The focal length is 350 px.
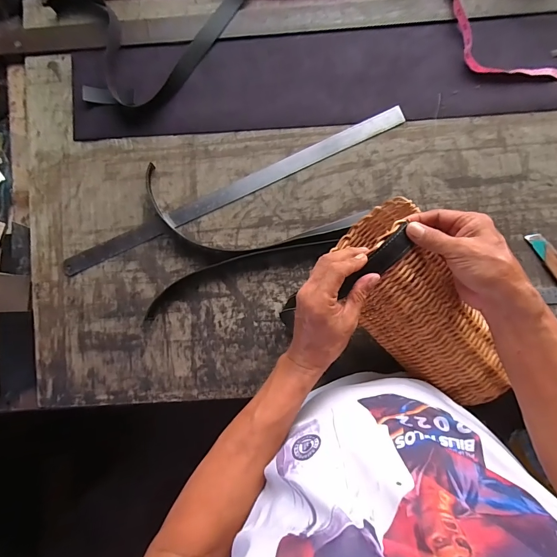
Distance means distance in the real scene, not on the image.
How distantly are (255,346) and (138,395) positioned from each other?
0.716 ft

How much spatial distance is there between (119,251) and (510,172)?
678mm

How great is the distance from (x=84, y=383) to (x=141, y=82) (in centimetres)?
53.9

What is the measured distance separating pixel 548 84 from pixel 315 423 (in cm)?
65.4

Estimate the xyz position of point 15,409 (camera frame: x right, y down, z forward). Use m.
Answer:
(-0.486, 0.242, 0.659)

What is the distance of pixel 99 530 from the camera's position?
1569 mm

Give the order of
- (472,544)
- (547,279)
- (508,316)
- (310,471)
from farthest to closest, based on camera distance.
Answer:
(547,279) → (508,316) → (310,471) → (472,544)

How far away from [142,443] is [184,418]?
24.5cm

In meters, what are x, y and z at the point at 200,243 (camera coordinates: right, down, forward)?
(-0.132, -0.059, 0.595)

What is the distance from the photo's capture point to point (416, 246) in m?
0.372

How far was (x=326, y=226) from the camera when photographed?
0.580 metres

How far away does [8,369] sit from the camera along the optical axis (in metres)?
0.643

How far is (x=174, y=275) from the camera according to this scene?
1.977 ft

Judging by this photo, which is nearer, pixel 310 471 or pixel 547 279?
pixel 310 471

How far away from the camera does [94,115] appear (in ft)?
2.080

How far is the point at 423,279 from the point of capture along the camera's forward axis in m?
0.378

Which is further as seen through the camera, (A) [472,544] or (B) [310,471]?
(B) [310,471]

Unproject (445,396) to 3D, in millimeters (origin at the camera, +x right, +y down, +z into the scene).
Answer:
(206, 146, 415)

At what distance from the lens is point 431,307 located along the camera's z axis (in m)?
0.385

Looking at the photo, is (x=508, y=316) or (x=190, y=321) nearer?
(x=508, y=316)

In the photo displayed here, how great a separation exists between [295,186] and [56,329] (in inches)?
19.15

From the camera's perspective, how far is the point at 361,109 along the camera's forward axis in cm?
58.0

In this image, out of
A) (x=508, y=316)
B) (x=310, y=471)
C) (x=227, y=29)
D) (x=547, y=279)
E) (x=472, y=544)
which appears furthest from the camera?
(x=227, y=29)
